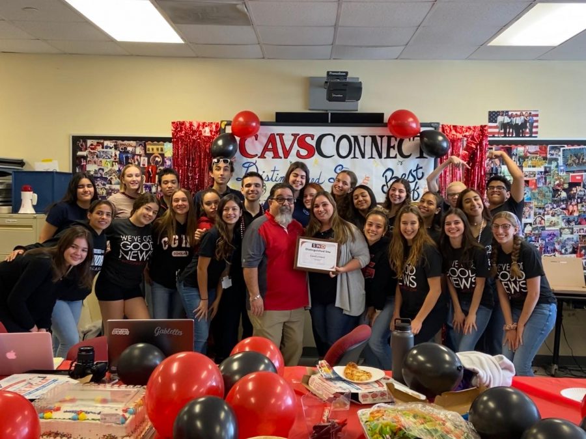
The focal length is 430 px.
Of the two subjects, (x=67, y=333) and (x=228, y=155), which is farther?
(x=228, y=155)

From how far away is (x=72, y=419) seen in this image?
52.7 inches

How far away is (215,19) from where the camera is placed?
3803mm

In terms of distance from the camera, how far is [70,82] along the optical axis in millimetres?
4941

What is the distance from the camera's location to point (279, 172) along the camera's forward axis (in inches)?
190

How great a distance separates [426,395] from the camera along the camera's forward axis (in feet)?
5.23

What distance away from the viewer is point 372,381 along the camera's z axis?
178cm

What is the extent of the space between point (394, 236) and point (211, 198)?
154 centimetres

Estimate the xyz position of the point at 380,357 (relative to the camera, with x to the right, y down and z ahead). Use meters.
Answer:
(0.68, 1.07, 3.35)

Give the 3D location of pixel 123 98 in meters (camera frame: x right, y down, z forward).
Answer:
(-1.94, -1.38, 4.95)

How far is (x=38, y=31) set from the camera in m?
4.21

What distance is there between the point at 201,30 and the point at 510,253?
130 inches

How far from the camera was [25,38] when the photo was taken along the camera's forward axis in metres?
4.41

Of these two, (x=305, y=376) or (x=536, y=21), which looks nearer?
(x=305, y=376)

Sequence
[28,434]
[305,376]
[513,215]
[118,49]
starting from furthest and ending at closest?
1. [118,49]
2. [513,215]
3. [305,376]
4. [28,434]

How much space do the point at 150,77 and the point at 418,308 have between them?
382cm

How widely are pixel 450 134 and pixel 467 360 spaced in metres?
3.52

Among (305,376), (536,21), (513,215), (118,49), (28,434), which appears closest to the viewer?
(28,434)

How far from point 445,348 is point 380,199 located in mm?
3315

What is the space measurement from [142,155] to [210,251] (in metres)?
2.10

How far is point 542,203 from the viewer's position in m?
4.89

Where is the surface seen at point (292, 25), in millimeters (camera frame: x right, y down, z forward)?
(-9, -1762, 3938)
